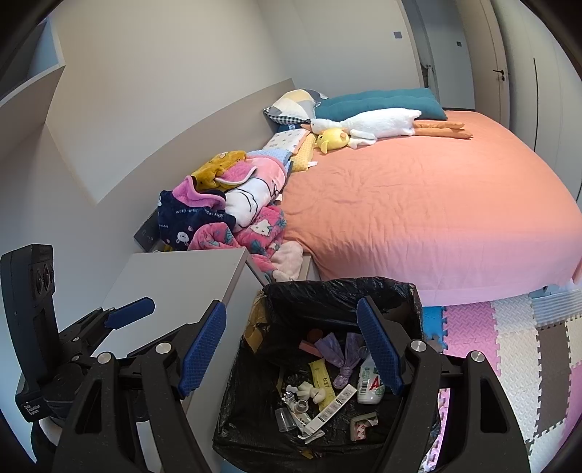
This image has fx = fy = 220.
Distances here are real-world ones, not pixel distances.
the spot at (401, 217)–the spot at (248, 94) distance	134.6 centimeters
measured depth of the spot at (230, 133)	115.2 centimeters
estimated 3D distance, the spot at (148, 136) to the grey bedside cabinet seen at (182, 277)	62.8 centimeters
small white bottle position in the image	(369, 382)
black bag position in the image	(338, 291)
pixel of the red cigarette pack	Not in view
